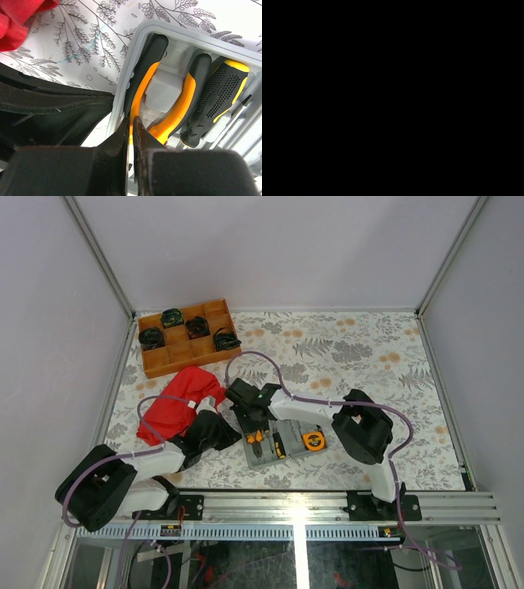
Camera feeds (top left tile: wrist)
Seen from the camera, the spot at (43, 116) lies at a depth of 4 in.
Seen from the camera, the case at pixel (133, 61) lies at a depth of 5 in.
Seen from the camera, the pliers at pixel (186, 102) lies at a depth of 5 in.
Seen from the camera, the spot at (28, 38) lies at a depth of 6 in.
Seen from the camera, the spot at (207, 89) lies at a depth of 5 in.
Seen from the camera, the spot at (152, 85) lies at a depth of 5 in.
